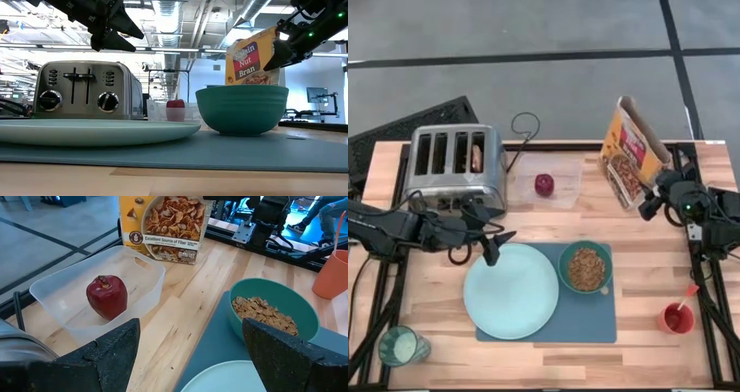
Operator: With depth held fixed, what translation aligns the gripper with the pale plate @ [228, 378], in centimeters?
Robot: 7 centimetres right, 15 centimetres down
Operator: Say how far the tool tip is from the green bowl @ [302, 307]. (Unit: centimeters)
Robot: 31 centimetres
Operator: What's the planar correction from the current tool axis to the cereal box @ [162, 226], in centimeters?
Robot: 4 centimetres left, 7 centimetres up
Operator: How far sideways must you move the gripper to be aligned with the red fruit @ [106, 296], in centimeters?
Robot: 12 centimetres left
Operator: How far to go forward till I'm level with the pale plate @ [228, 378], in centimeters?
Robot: 11 centimetres
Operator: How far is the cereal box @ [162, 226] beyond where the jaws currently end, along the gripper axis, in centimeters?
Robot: 38 centimetres
